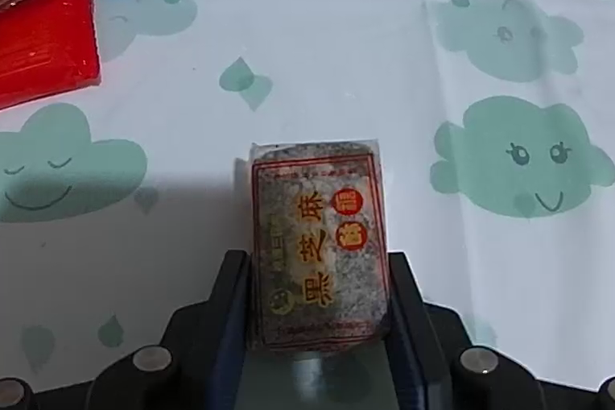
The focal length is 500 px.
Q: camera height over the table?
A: It's 129 mm up.
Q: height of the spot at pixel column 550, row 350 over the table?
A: It's 0 mm up.
